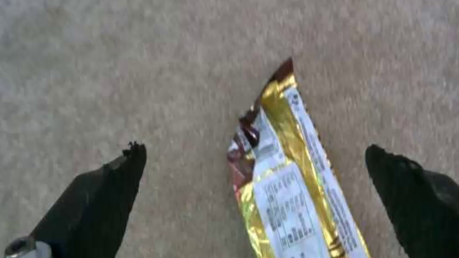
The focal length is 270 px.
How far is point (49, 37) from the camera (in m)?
0.219
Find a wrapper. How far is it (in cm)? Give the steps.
Pixel: (309, 247)
Edges: (245, 226), (342, 194)
Apparent span = √((342 − 245)² + (226 − 194)²) = 102 px
Real span ≈ 6.6 cm
Depth = focal length × real span ÷ apparent span = 270 × 6.6 ÷ 102 = 17.5 cm
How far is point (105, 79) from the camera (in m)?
0.211
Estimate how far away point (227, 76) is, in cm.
20.9
